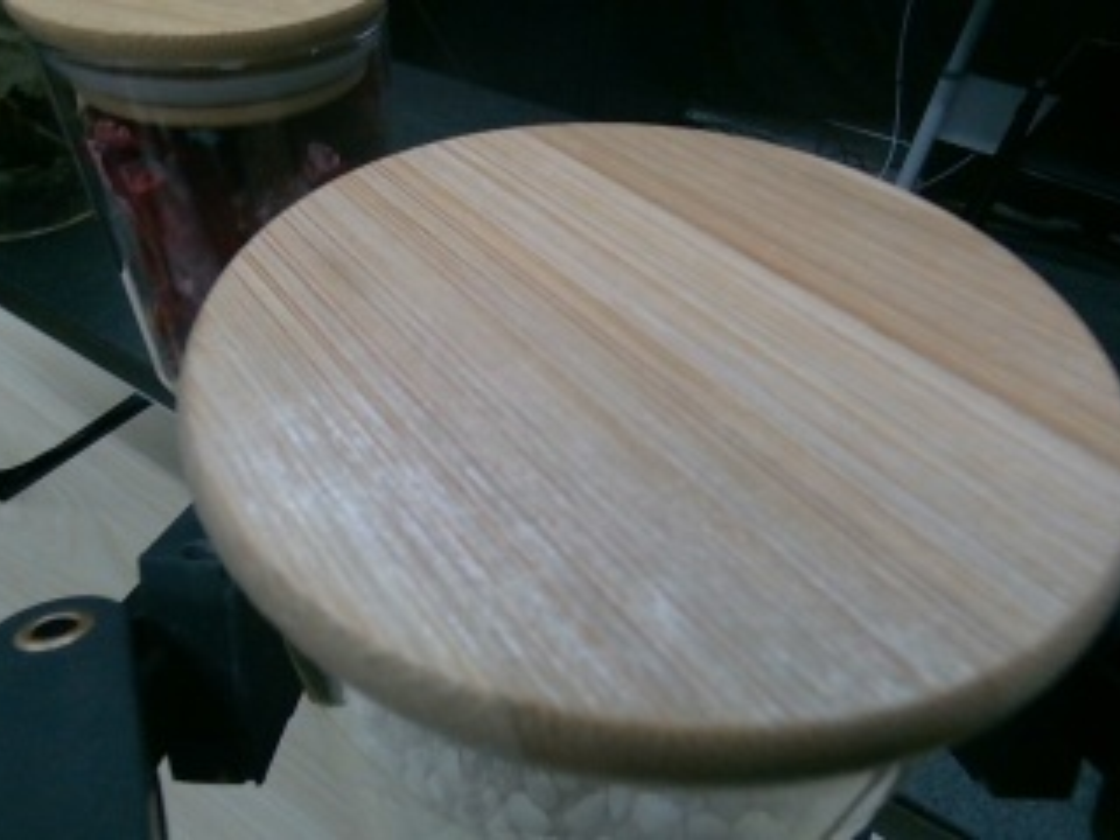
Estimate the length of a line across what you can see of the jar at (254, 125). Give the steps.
Real span ~ 6.1 cm
Opposite edges: (95, 191), (386, 71)
Span in the image = sqrt((386 - 95)**2 + (191 - 71)**2) = 315 px
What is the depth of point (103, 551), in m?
0.403
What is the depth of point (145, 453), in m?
0.454
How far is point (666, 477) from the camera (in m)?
0.062
